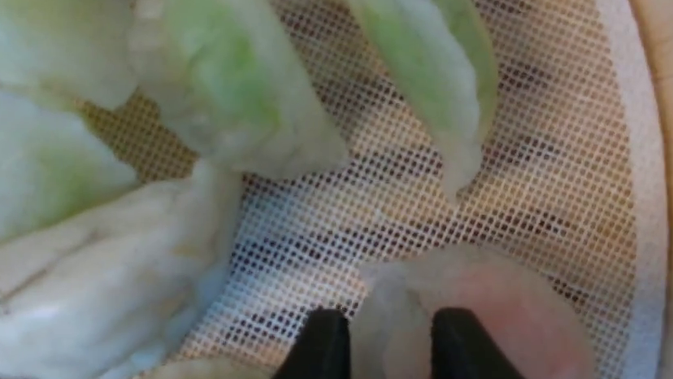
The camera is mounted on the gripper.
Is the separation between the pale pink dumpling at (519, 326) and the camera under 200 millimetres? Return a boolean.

True

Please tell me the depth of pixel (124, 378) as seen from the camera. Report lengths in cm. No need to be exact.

13 centimetres.

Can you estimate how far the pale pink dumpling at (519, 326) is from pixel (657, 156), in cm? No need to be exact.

4 centimetres.

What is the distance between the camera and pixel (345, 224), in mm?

131 millimetres.

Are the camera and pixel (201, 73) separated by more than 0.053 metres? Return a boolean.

True

